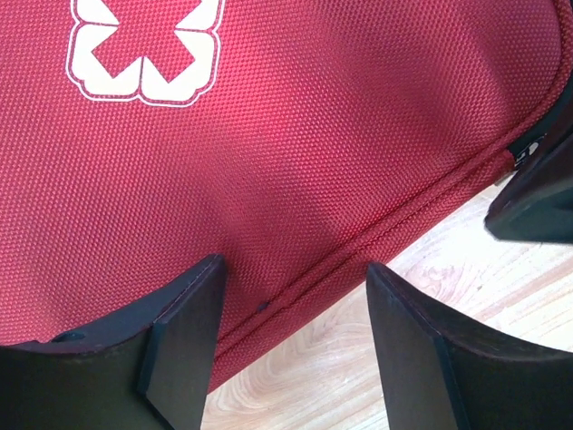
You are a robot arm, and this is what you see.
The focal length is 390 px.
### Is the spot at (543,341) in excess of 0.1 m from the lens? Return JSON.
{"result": true}

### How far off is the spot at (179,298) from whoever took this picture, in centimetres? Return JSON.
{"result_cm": 10.0}

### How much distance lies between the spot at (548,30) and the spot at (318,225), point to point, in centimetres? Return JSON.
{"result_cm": 10.3}

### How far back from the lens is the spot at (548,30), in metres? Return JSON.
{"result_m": 0.131}

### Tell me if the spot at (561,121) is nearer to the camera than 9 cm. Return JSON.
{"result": false}

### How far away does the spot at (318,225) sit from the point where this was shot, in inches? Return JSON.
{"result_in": 5.6}

